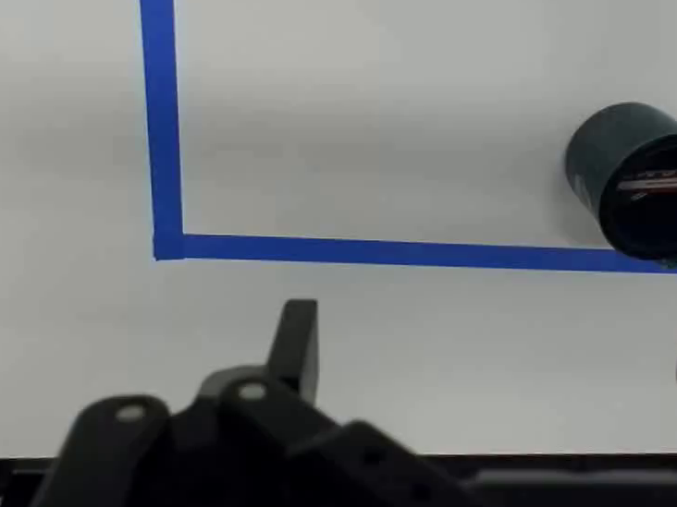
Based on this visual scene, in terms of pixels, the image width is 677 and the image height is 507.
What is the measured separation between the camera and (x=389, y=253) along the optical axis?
1.963 feet

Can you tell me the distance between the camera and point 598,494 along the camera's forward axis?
0.303 feet

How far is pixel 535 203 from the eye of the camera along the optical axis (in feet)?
1.908

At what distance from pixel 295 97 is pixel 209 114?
0.068 m

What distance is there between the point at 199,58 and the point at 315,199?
14.4 cm

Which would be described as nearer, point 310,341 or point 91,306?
point 310,341

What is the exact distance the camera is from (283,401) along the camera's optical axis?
0.373 ft

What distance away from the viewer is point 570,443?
2.385 feet

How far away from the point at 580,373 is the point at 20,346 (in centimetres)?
53.6

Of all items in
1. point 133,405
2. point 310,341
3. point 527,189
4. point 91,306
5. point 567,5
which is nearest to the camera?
point 133,405

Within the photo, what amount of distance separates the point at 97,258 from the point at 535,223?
0.380 meters

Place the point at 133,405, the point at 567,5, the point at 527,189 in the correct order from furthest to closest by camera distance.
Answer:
the point at 527,189, the point at 567,5, the point at 133,405

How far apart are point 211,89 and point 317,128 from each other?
0.086 metres

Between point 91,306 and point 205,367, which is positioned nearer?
point 91,306

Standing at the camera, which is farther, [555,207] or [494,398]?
[494,398]

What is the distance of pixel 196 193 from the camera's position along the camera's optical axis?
562 millimetres

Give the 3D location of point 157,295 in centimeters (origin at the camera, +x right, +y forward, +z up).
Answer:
(-15.9, 60.9, -3.7)

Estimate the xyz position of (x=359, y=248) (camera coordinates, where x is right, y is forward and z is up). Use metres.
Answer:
(0.019, 0.595, 0.004)

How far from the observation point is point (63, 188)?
556mm

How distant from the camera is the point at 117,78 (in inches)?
20.24

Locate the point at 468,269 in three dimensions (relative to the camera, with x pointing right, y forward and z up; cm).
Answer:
(11.8, 61.1, -1.4)

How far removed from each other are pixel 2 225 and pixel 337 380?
1.067 feet

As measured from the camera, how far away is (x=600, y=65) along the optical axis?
1.721 ft
